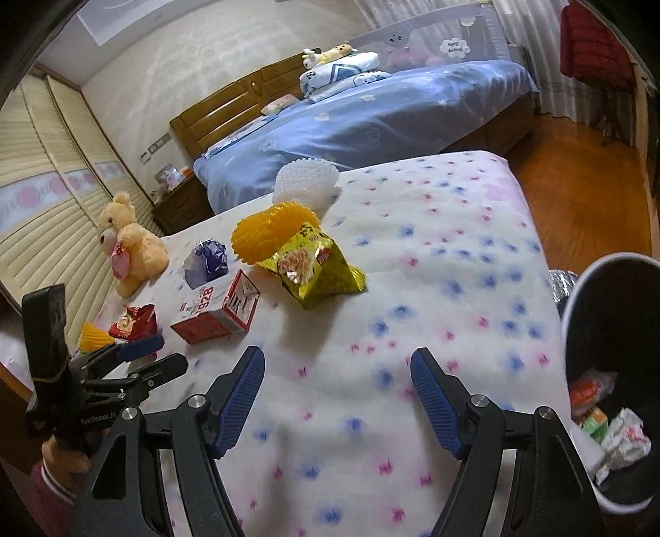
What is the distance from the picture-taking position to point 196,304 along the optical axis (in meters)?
0.211

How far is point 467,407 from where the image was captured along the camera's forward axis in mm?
70

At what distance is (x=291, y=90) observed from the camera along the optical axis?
2000 millimetres

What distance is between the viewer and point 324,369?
0.149 metres

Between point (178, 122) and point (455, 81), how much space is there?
224.2 cm

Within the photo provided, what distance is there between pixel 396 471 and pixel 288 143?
58.7 cm

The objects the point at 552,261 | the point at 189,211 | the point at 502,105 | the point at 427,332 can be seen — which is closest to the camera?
the point at 427,332

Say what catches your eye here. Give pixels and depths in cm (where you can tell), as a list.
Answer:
- black bin (614, 371)
- bedspread (433, 264): 16.3 cm
- yellow bag (317, 264): 15.6 cm

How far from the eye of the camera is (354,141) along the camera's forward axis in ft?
1.726

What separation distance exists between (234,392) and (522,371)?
0.429 ft

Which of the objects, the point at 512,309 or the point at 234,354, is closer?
the point at 512,309

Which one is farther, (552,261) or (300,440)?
(552,261)

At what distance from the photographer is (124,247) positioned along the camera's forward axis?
0.383 m

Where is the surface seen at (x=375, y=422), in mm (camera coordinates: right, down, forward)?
(21, 71, 116)

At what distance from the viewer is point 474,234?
0.165m

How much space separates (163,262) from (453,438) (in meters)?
0.528

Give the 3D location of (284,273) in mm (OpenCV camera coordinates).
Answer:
(-31, -7, 154)

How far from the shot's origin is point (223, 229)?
1.291ft
